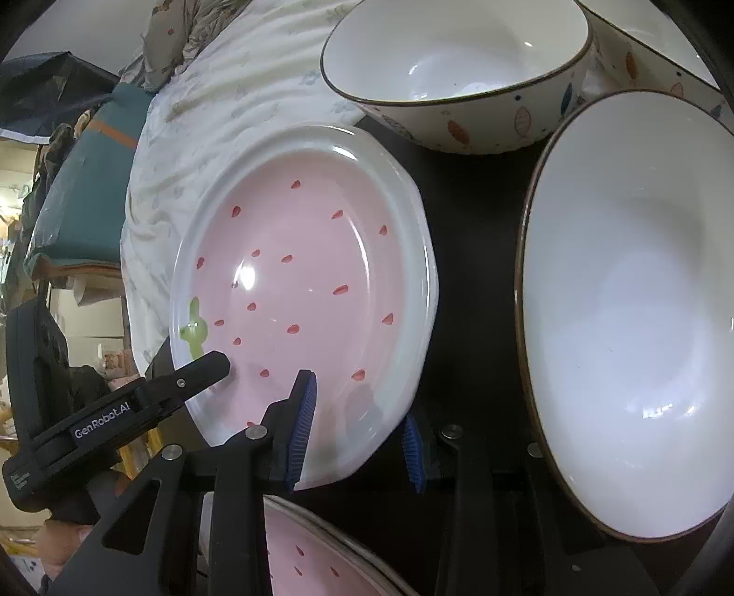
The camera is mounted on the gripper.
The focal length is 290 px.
Compute the depth of point x=381, y=157 in camera coordinates.
[A] 23 cm
[B] 11 cm
=> [B]
So which is further, point x=239, y=425 or point x=432, y=136?
[A] point x=239, y=425
[B] point x=432, y=136
=> [A]
Please compute the straight-line distance between point x=404, y=312 and point x=381, y=157.
[A] 2 cm
[B] 1 cm
[C] 4 cm
[D] 6 cm
=> [D]
Point x=432, y=136 from point x=556, y=459, distance?
[A] 6 cm
[B] 10 cm
[C] 18 cm
=> [B]
